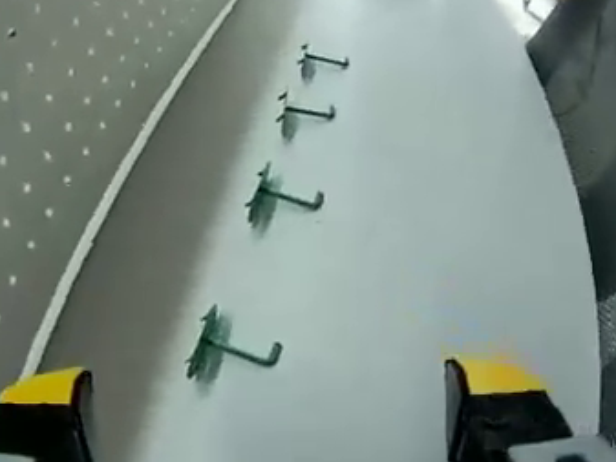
1. How far does the spot at (174, 258) sit from the spot at (189, 201)? Measure in inches.
1.8 inches.
2. Please report the distance between the lens and the spot at (426, 150). Measure in inches.
10.8 inches.
3. Say the depth of the spot at (174, 258). Measure in inches.
9.5 inches.
4. i need the depth for the spot at (306, 424)
Measure in inches.
7.3 inches.
5. What's the camera depth reading for the spot at (569, 358)? Measure in inches.
7.3 inches.
